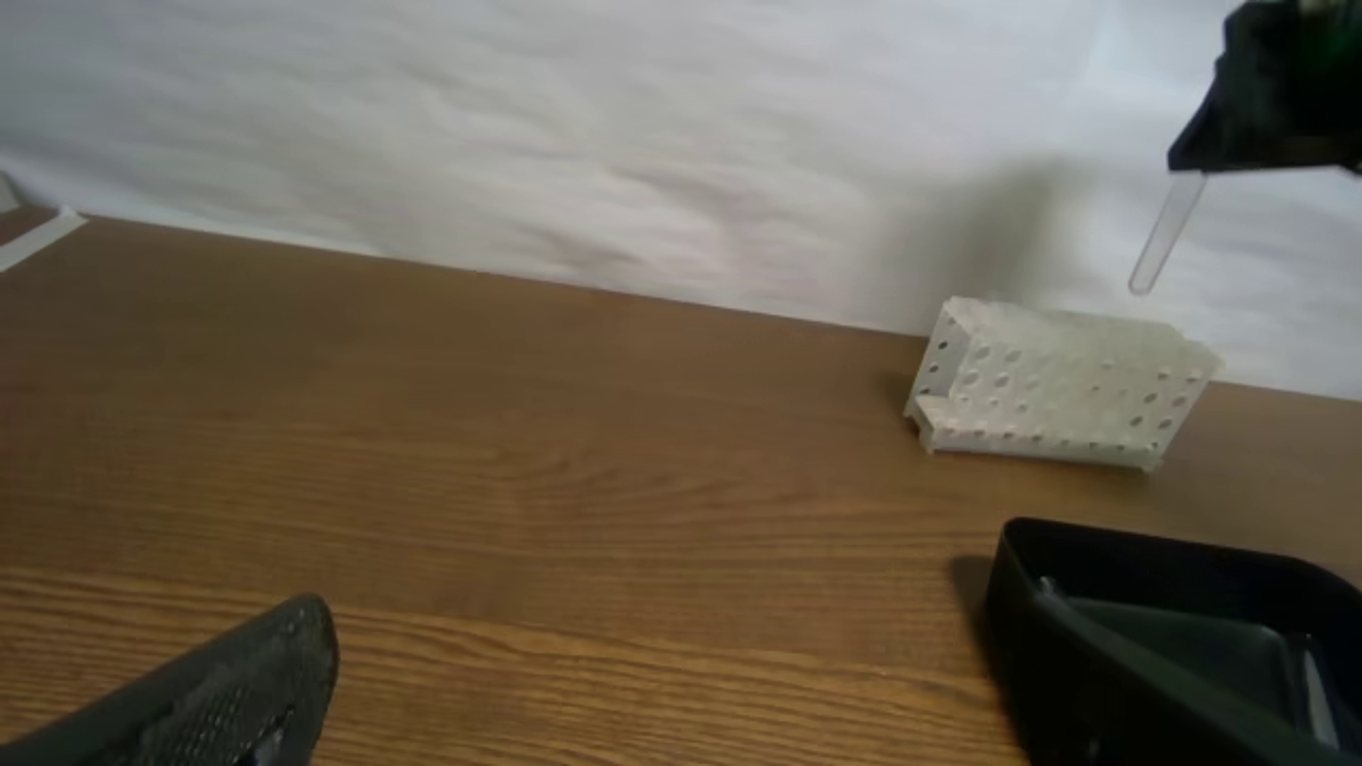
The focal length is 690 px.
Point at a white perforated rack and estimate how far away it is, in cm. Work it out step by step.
Location: (1048, 384)
Opposite edges: (921, 371), (1193, 405)
Apparent size = √((1193 − 921)² + (405 − 371)²) = 274 px
Actual size ≈ 18.4 cm
Distance from the camera = focal length × actual size ÷ apparent size = 690 × 18.4 ÷ 274 = 46.3 cm
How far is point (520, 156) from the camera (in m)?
0.584
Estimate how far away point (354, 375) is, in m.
0.458
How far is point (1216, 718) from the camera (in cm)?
6.7
